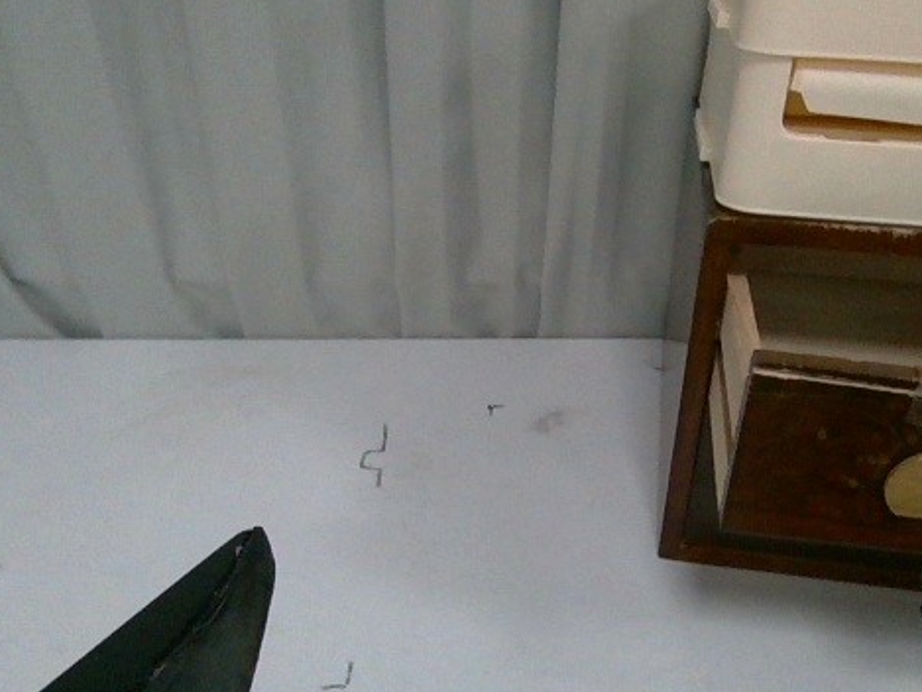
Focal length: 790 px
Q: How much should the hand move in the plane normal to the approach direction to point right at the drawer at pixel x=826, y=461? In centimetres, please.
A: Move the gripper 10.9 cm to the right and 10.5 cm down.
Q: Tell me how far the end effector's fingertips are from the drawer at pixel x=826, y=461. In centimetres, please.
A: It's 22.0 cm.
